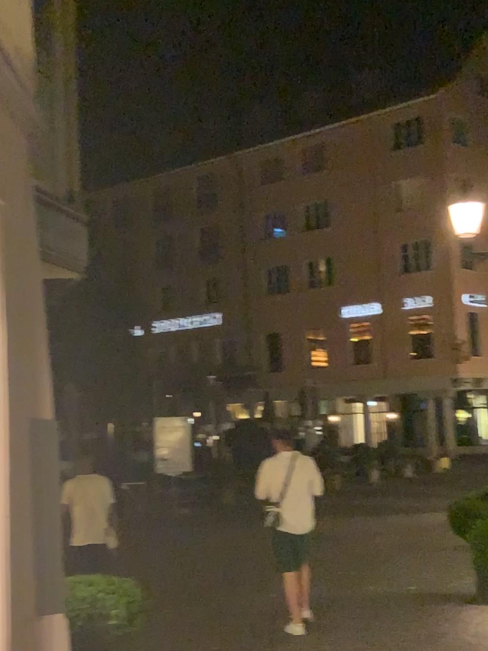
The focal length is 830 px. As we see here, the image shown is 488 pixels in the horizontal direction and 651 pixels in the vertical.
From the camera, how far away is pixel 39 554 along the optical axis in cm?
409

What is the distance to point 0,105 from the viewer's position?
3.68 meters

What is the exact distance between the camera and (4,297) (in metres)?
3.95

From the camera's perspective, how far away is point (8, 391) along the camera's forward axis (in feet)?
13.0

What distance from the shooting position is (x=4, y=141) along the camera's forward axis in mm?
3746
